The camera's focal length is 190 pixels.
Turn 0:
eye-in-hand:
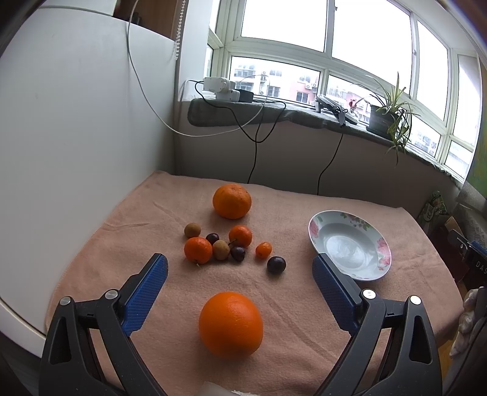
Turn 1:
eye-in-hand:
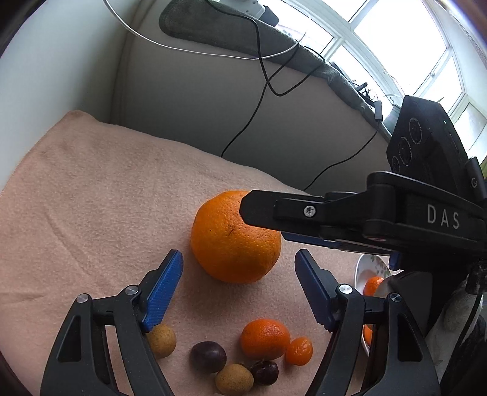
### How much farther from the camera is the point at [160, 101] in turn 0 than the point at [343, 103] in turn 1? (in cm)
12.0

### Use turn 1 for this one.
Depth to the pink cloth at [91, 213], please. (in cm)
11.4

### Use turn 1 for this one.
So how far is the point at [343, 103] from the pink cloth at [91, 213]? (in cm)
43.1

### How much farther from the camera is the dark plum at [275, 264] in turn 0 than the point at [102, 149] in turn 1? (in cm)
10.0

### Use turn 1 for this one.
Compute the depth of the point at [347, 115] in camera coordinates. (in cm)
31.7

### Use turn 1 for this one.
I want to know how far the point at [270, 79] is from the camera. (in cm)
26.5

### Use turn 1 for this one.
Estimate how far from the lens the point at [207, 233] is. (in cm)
11.8

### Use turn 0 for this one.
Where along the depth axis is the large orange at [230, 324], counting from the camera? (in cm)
13.8

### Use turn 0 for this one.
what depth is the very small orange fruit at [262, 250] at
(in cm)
27.4

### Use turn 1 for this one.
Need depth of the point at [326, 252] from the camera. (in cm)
22.5

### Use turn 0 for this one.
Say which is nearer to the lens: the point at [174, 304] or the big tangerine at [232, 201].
point at [174, 304]

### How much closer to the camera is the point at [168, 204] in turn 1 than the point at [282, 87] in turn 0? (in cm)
95.0

